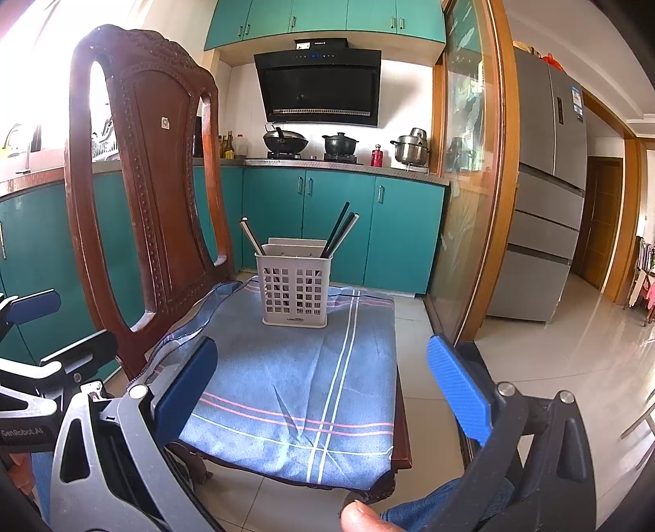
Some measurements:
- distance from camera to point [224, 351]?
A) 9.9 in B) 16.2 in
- B
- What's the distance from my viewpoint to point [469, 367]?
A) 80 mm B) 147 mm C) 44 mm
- A
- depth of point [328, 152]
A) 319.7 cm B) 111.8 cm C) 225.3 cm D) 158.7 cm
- D
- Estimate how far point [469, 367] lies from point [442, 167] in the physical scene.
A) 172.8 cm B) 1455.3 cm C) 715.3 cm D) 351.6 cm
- A
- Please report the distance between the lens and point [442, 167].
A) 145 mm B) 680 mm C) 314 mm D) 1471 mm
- D
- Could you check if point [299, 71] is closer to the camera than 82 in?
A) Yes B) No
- A
